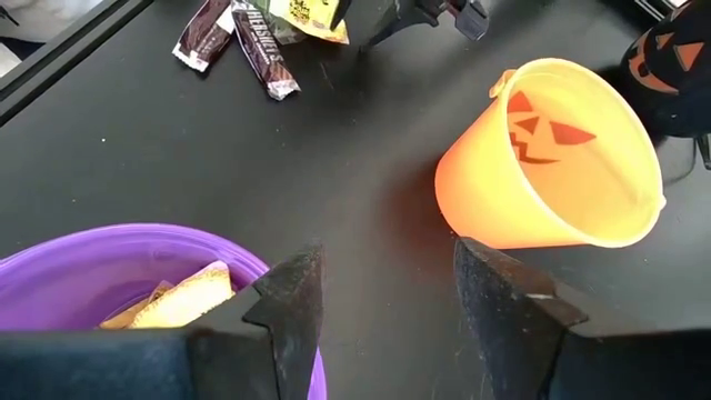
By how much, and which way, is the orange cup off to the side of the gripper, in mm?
180 millimeters to the right
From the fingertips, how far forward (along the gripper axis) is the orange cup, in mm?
roughly 241 millimeters
